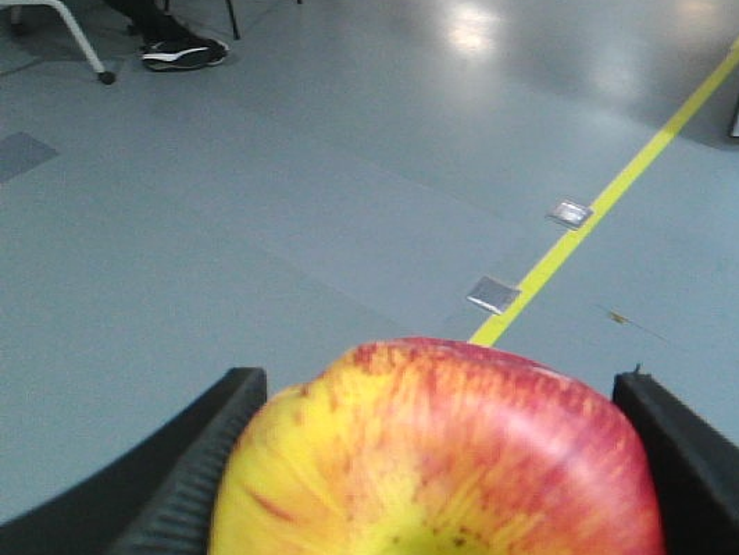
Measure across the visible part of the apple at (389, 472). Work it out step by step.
True size ≈ 5.9 cm
Opposite edges: (225, 472), (648, 472)
Size in the image = 648 - 225 = 423 px
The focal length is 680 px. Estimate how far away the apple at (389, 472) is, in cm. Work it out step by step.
Depth = focal length × true size / size in the image = 680 × 5.9 / 423 = 9.5 cm
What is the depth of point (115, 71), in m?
2.737
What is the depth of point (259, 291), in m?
1.835
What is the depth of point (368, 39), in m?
2.975
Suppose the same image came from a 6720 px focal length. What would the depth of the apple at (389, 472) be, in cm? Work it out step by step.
Depth = focal length × true size / size in the image = 6720 × 5.9 / 423 = 93.7 cm
